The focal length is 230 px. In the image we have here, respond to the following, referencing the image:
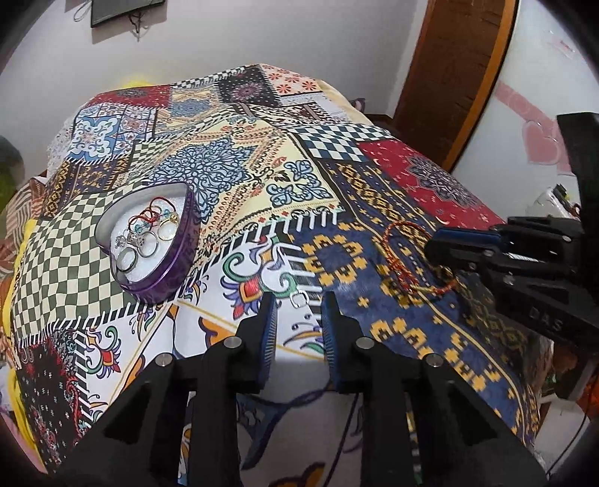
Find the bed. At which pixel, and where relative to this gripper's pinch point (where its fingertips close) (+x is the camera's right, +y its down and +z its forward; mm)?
(337, 157), offset (41, -126, 106)

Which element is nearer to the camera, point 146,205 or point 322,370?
point 322,370

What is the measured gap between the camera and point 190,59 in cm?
83.6

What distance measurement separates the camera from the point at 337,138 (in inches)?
10.41

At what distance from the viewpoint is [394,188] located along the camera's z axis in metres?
0.228

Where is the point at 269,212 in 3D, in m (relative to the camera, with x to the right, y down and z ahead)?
(-0.022, -0.021, 0.163)

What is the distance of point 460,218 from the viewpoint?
19.9cm

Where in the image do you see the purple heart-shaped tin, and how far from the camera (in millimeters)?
(150,239), 150 millimeters

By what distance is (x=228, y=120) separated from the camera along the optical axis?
0.287 meters

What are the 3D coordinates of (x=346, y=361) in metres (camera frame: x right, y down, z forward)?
(0.016, 0.040, 0.069)

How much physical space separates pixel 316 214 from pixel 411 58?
6.963ft

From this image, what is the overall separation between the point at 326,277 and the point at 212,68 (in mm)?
1370

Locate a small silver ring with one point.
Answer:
[299, 299]

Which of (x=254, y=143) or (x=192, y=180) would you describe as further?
(x=254, y=143)

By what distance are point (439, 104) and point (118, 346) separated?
2.039 meters

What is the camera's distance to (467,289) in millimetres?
138

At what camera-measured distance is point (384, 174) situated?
24.2 centimetres

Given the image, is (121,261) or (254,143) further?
(254,143)

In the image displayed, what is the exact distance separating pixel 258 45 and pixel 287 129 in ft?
4.036

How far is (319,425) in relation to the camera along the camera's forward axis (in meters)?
0.080
